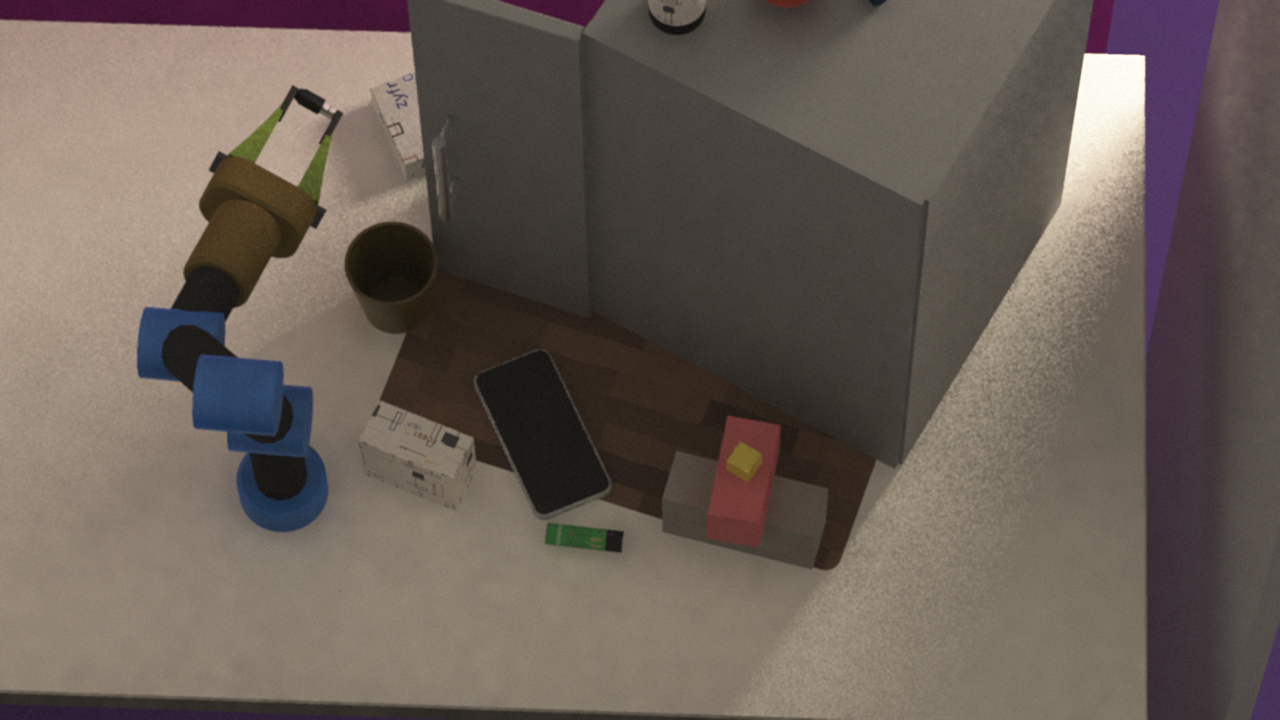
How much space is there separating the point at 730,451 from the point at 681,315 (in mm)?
154

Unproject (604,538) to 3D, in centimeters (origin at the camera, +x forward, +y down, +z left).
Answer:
(405.6, 14.9, 3.0)

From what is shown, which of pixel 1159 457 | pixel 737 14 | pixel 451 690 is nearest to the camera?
pixel 737 14

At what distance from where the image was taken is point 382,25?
490.3cm

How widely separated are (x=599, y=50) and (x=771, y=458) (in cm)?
42.5

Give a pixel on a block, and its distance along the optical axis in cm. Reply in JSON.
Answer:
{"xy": [744, 461], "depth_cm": 394.5}

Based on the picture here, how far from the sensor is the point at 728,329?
4.04 m

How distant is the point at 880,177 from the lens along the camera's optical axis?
3.66m

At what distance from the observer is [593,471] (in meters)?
4.09

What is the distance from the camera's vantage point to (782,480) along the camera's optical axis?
13.186ft

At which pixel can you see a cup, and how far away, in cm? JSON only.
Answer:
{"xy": [392, 275], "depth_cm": 417.2}

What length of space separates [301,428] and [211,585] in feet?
0.68

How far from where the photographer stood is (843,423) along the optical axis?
13.375 feet

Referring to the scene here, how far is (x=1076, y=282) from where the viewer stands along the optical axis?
4.17 metres

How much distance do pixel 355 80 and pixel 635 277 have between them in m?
0.37

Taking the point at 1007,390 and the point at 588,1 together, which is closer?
the point at 1007,390

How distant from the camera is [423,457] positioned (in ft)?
13.23

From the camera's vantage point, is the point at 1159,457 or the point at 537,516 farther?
the point at 1159,457

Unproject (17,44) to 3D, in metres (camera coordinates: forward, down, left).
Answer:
(4.279, -0.279, 0.550)
